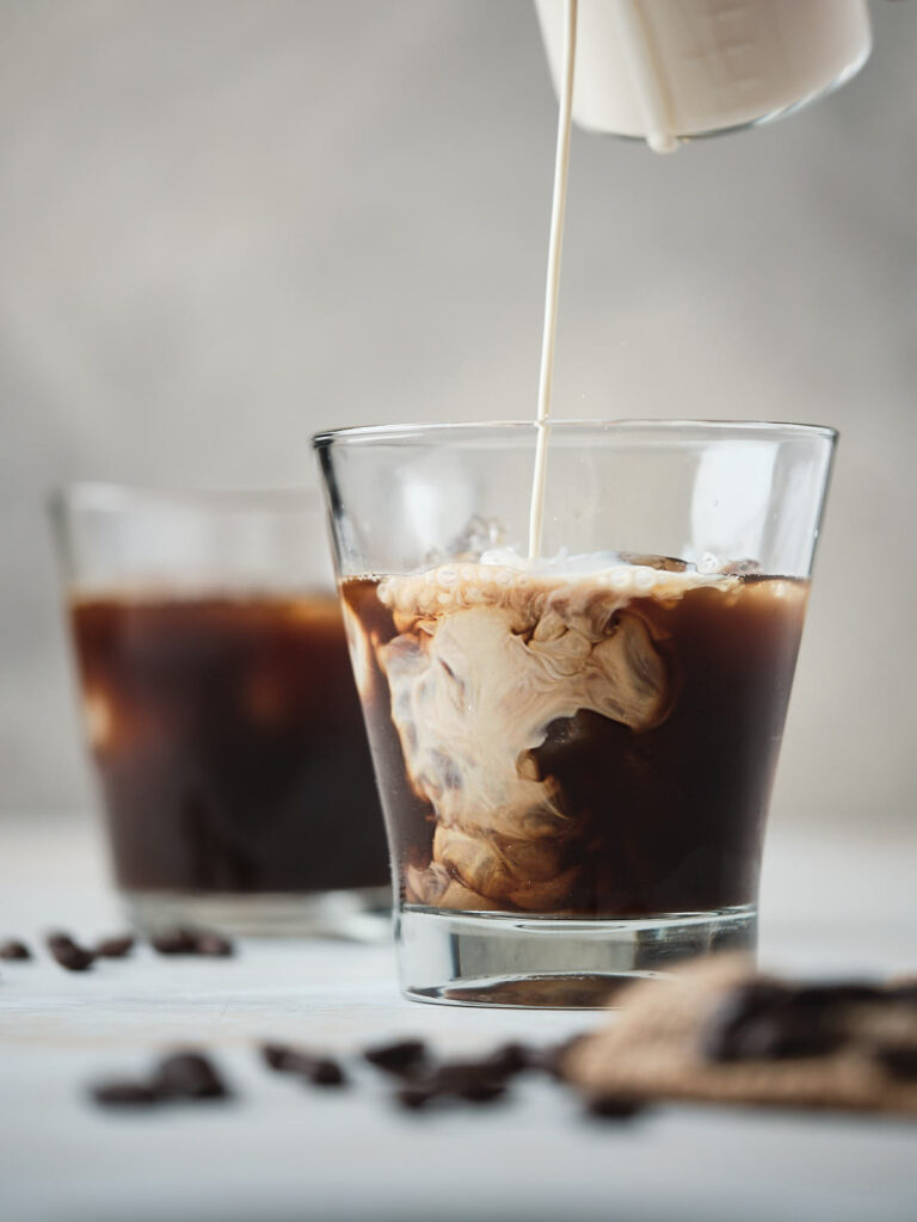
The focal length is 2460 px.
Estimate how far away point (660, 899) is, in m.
0.40
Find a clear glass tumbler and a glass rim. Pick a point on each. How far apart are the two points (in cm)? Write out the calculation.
Clear glass tumbler: pixel (573, 685), depth ≈ 39.6 cm
Glass rim: pixel (572, 430), depth ≈ 40.3 cm
Gap in the image plane ≈ 4.2 cm
Depth gap = 40.3 - 39.6 = 0.7 cm
Straight-line distance = √(gap in the image plane² + depth gap²) = √(4.2² + 0.7²) = 4.3 cm
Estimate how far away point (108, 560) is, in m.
0.51
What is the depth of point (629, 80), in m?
0.45
